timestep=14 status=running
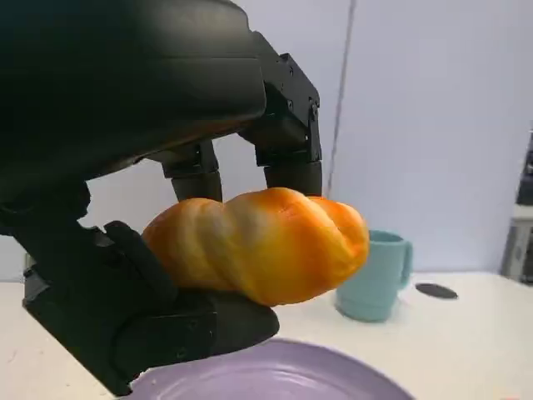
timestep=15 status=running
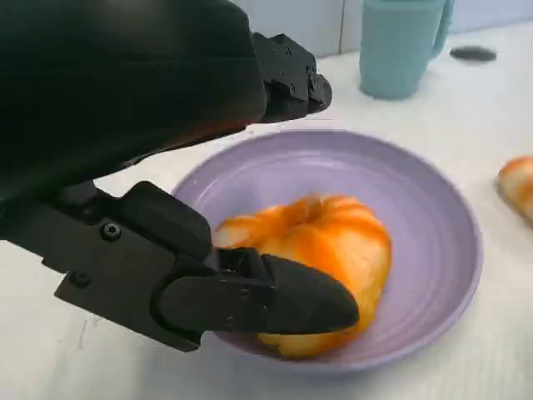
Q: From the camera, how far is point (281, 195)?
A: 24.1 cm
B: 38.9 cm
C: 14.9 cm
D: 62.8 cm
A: A: 24.1 cm
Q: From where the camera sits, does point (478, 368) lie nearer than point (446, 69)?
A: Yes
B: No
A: A: Yes
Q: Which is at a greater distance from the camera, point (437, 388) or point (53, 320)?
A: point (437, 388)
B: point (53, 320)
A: B: point (53, 320)
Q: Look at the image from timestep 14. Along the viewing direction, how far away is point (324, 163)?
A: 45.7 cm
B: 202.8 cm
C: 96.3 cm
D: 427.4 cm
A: A: 45.7 cm
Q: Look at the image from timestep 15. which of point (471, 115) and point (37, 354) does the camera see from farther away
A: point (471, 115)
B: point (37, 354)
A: A: point (471, 115)
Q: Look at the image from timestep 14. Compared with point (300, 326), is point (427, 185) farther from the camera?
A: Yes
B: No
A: A: Yes
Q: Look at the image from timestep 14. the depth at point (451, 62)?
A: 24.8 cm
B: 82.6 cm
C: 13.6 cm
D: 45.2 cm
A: D: 45.2 cm
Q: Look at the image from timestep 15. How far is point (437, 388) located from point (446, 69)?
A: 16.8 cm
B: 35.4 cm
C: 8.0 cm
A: B: 35.4 cm
